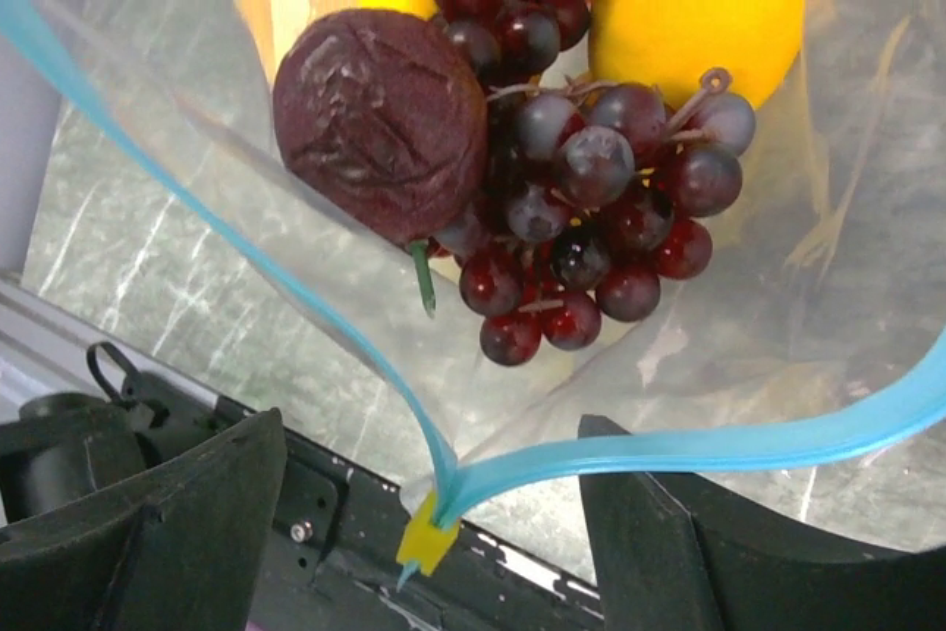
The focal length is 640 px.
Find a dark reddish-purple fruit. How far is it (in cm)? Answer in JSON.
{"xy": [571, 322], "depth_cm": 19.0}
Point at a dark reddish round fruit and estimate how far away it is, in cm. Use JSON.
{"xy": [684, 256], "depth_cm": 18.6}
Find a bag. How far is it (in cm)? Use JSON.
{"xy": [857, 314], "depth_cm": 27.2}
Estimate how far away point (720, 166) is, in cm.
17.4
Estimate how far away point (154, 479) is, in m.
0.101
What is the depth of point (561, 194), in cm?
17.0
